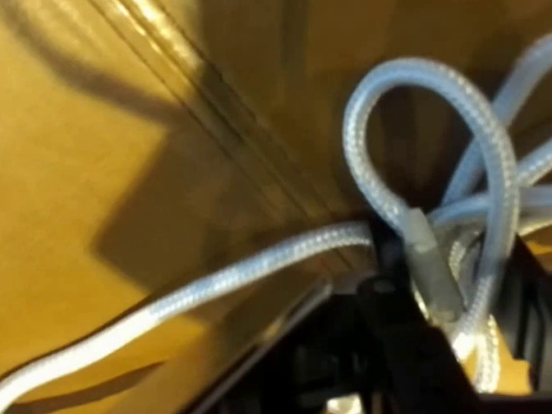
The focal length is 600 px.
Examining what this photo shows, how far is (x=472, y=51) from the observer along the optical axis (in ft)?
0.447

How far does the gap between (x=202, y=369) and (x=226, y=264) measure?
0.228 ft

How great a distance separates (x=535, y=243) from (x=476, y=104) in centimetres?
5.9

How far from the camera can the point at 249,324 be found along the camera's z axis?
118 millimetres

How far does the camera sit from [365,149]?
5.81 inches

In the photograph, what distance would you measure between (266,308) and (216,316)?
63 millimetres

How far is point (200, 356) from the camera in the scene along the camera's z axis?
4.27 inches

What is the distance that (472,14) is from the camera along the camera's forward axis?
0.431ft

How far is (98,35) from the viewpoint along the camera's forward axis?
13.9cm

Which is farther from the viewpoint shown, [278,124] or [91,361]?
[91,361]

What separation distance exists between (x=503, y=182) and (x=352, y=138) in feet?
0.121

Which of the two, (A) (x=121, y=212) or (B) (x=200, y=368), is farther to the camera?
(A) (x=121, y=212)

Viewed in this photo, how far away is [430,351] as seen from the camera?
97mm

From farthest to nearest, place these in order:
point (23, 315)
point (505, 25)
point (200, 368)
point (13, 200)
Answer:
1. point (23, 315)
2. point (13, 200)
3. point (505, 25)
4. point (200, 368)

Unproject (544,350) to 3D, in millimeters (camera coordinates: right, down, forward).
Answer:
(53, 29, 116)

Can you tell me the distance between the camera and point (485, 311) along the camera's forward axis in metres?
0.146

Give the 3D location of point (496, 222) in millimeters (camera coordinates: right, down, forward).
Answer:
(52, 4, 138)

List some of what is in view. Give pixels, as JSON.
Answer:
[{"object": "clear sleeve", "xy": [433, 269]}, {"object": "white cord", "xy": [503, 181]}]
